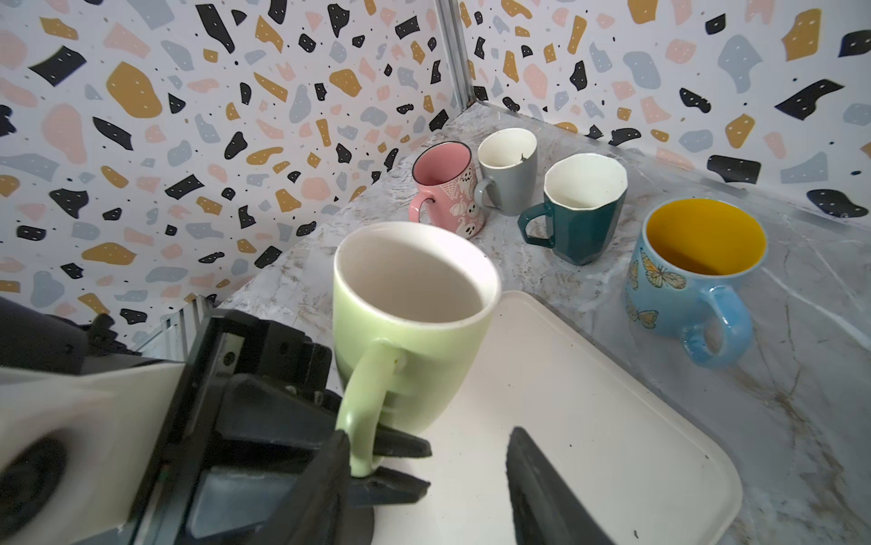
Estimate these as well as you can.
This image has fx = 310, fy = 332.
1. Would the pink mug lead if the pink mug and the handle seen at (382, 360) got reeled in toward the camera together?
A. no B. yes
A. no
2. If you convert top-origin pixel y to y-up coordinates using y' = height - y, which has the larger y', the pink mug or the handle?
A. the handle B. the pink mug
B. the pink mug
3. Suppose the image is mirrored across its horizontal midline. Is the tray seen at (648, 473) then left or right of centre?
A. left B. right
B. right
